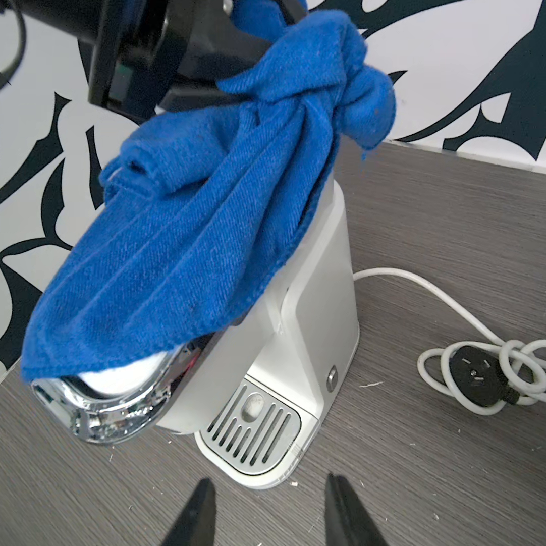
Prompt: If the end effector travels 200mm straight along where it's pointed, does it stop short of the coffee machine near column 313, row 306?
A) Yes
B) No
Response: B

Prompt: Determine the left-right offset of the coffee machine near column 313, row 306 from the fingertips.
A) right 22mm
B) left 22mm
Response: A

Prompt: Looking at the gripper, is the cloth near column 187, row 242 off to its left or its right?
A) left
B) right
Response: A

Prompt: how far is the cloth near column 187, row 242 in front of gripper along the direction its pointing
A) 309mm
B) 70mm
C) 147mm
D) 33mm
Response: B

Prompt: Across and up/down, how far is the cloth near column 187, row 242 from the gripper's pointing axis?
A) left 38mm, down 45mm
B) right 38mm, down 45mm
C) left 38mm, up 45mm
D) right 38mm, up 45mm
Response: C

